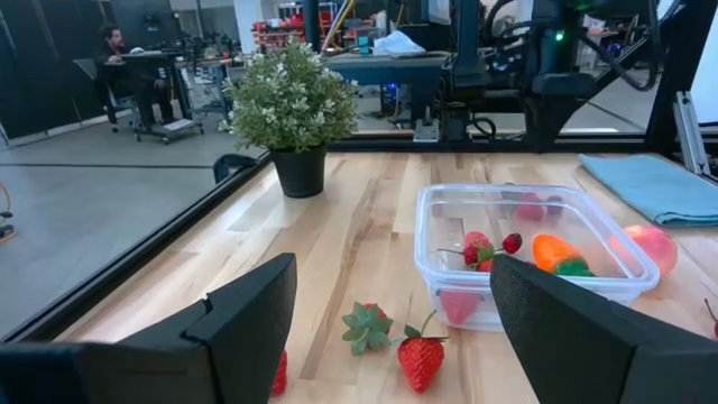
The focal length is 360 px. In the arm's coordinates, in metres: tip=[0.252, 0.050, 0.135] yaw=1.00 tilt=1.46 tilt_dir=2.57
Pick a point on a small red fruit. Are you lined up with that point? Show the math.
Small red fruit: pixel (512, 242)
Going straight down, the gripper lands: below the picture
Offset right in the picture ≈ 0.134 m
Offset up in the picture ≈ 0.221 m
Picture right, in the arm's axes = (cos(yaw), sin(yaw)) = (cos(1.00), sin(1.00)) = (0.540, 0.841)
Picture up, in the arm's axes = (-sin(yaw), cos(yaw)) = (-0.841, 0.540)
Move = offset right * picture right + offset up * picture up = 0.134 * (0.540, 0.841) + 0.221 * (-0.841, 0.540) = (-0.114, 0.232) m
Goal = tip + move = (0.252, 0.050) + (-0.114, 0.232) = (0.138, 0.282) m
Length of the move = sqrt((-0.114)^2 + 0.232^2) = 0.258 m
Lined up (within 0.02 m)? 0.258 >= 0.02, so no
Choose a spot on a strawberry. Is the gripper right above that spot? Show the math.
Strawberry: pixel (367, 321)
Going straight down, the gripper lands: below the picture
Offset right in the picture ≈ -0.014 m
Offset up in the picture ≈ 0.125 m
Picture right, in the arm's axes = (cos(yaw), sin(yaw)) = (cos(1.00), sin(1.00)) = (0.540, 0.841)
Picture up, in the arm's axes = (-sin(yaw), cos(yaw)) = (-0.841, 0.540)
Move = offset right * picture right + offset up * picture up = -0.014 * (0.540, 0.841) + 0.125 * (-0.841, 0.540) = (-0.113, 0.056) m
Goal = tip + move = (0.252, 0.050) + (-0.113, 0.056) = (0.139, 0.106) m
Length of the move = sqrt((-0.113)^2 + 0.056^2) = 0.126 m
Lined up (within 0.02 m)? 0.126 >= 0.02, so no
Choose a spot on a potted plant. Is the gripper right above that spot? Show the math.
Potted plant: pixel (293, 113)
Going straight down, the gripper lands: below the picture
Offset right in the picture ≈ -0.099 m
Offset up in the picture ≈ 0.381 m
Picture right, in the arm's axes = (cos(yaw), sin(yaw)) = (cos(1.00), sin(1.00)) = (0.540, 0.841)
Picture up, in the arm's axes = (-sin(yaw), cos(yaw)) = (-0.841, 0.540)
Move = offset right * picture right + offset up * picture up = -0.099 * (0.540, 0.841) + 0.381 * (-0.841, 0.540) = (-0.374, 0.122) m
Goal = tip + move = (0.252, 0.050) + (-0.374, 0.122) = (-0.122, 0.172) m
Length of the move = sqrt((-0.374)^2 + 0.122^2) = 0.393 m
Lined up (within 0.02 m)? 0.393 >= 0.02, so no
